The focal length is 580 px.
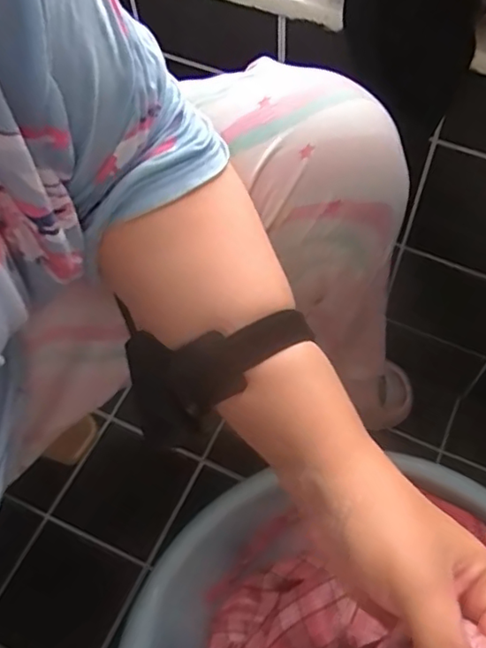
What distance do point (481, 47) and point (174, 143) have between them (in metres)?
0.263

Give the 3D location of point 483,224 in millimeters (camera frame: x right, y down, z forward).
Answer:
(229, -92, 528)

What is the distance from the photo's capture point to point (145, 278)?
1.045 feet

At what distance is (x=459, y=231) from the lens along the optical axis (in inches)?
21.56

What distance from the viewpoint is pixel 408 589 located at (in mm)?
246

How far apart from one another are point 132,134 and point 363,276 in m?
0.212

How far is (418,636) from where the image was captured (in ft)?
0.781

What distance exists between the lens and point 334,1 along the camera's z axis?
451 millimetres

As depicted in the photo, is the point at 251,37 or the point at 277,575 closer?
the point at 251,37

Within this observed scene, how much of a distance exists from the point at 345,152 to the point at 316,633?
14.96 inches

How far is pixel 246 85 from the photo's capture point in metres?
0.384

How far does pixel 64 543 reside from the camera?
0.742 meters

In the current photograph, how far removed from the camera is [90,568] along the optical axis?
2.392 ft

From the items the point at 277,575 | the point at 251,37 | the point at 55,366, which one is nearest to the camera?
the point at 55,366

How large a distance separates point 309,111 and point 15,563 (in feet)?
2.091

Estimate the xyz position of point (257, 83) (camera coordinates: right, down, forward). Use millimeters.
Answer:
(12, -157, 384)

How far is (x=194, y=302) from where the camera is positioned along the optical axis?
0.313 metres

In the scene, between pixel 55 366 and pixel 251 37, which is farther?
pixel 251 37

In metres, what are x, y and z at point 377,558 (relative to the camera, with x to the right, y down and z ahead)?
(0.063, 0.108, 0.259)

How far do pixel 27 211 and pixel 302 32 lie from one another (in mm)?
310

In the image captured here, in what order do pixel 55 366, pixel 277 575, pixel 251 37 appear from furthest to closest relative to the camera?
pixel 277 575
pixel 251 37
pixel 55 366

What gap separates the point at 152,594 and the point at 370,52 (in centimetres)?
54.4
